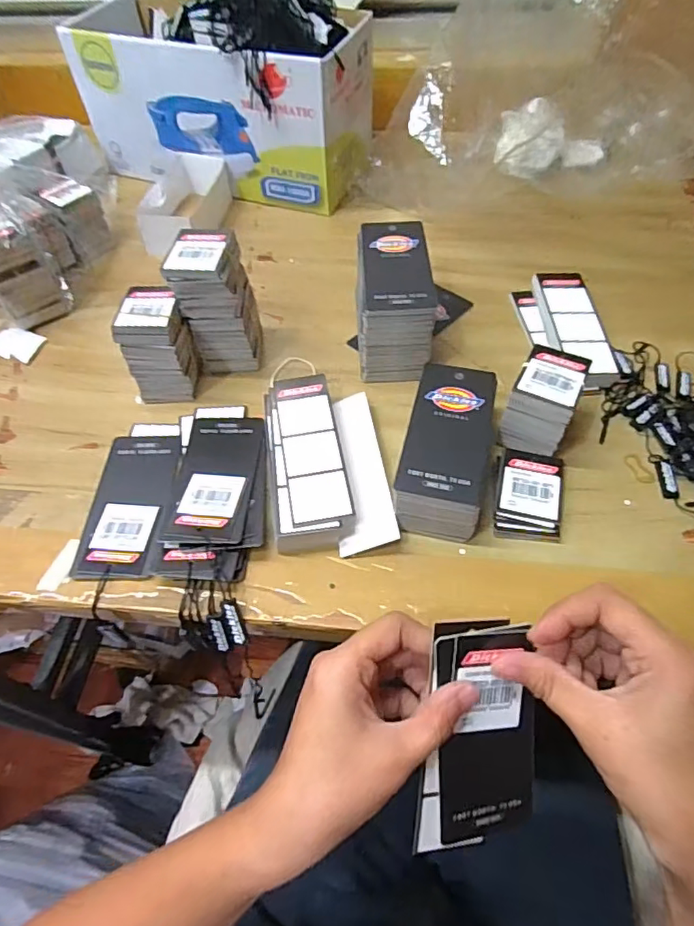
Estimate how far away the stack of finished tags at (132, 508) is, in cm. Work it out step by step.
Opposite edges: (147, 436), (107, 579)
True span ≈ 9.7 cm
Span in pixels = √((147 − 107)² + (579 − 436)²) = 148 px
Focal length ≈ 540 px
Distance = focal length × true span / span in pixels = 540 × 9.7 / 148 = 35.4 cm
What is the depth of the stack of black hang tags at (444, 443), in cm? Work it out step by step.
Opposite edges: (459, 366), (432, 537)
True span ≈ 11.2 cm
Span in pixels = √((459 − 432)² + (537 − 366)²) = 173 px
Distance = focal length × true span / span in pixels = 540 × 11.2 / 173 = 35.0 cm
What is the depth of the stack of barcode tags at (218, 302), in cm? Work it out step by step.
Opposite edges: (190, 229), (236, 374)
True span ≈ 11.2 cm
Span in pixels = √((236 − 190)² + (374 − 229)²) = 152 px
Distance = focal length × true span / span in pixels = 540 × 11.2 / 152 = 39.8 cm
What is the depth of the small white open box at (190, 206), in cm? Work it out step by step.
Opposite edges: (221, 159), (150, 255)
True span ≈ 11.7 cm
Span in pixels = √((221 − 150)² + (255 − 159)²) = 119 px
Distance = focal length × true span / span in pixels = 540 × 11.7 / 119 = 53.1 cm
